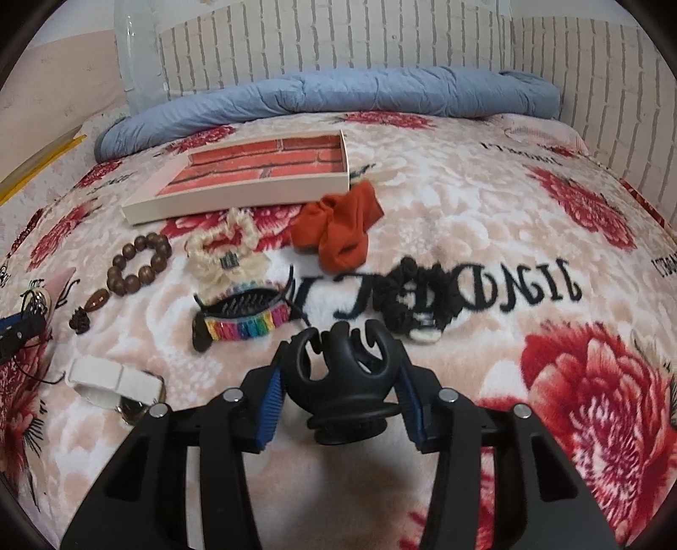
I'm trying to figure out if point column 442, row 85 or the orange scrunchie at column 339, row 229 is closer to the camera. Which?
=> The orange scrunchie at column 339, row 229
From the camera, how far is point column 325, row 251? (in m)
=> Approximately 0.186 meters
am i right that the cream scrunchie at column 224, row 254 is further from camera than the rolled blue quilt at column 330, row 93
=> Nope
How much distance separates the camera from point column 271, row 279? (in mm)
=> Approximately 212 millimeters
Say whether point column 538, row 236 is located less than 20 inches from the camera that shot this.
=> Yep
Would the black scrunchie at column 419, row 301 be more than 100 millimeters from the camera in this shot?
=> Yep
